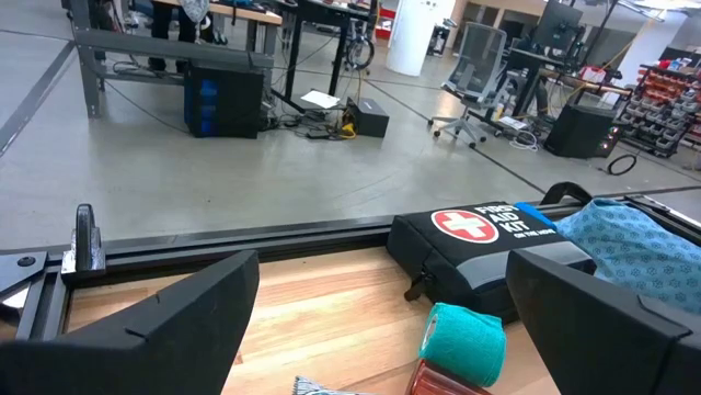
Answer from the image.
Facing the lens head-on, would the blue patterned cloth at pixel (634, 247) be off to your right or left? left
Pulling the blue patterned cloth at pixel (634, 247) toward the side edge of the photo it's closest to: left or right? right
